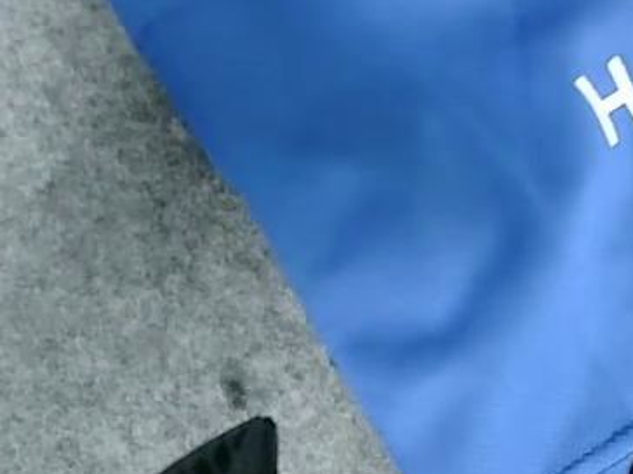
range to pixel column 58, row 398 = 193 mm.
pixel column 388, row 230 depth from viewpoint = 199 mm.
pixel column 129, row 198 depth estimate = 202 mm.
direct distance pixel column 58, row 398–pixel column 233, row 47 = 97 mm.
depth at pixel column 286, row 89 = 205 mm.
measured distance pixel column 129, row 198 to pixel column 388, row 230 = 65 mm.
